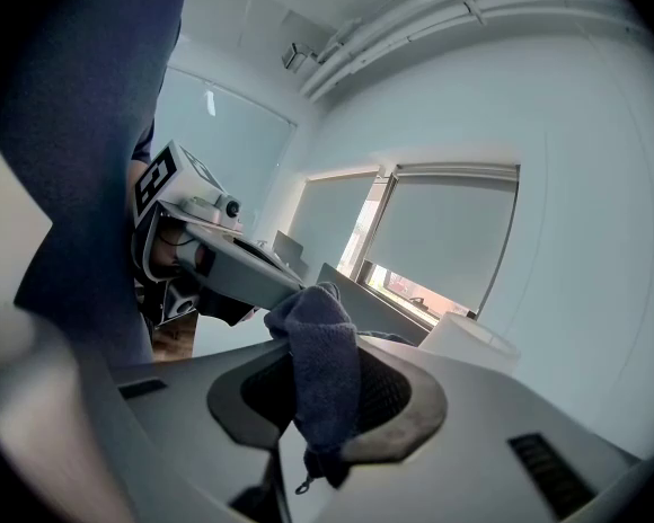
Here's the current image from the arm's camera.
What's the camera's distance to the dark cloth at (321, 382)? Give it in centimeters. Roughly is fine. I'd say 8 cm.
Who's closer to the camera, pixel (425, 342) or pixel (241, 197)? The nearer one is pixel (425, 342).
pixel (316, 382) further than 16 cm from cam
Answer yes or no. No
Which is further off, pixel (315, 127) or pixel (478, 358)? Farther: pixel (315, 127)
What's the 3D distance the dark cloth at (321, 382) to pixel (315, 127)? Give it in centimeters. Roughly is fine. Best guess: 258 cm.
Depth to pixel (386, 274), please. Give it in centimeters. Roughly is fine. Approximately 134 cm.
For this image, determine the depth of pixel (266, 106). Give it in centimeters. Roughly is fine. It's roughly 159 cm from the lens.
